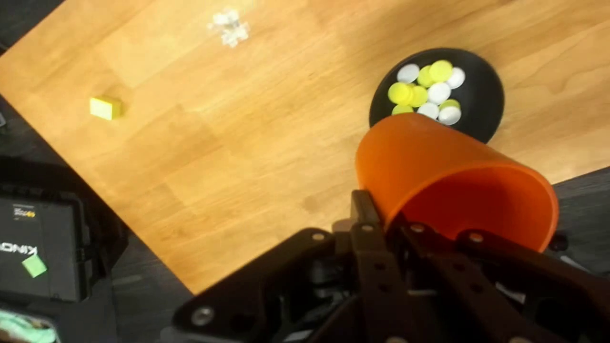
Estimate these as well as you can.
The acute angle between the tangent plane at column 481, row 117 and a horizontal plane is 65 deg.
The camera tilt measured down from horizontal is 58 deg.
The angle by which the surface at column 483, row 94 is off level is 65 deg.
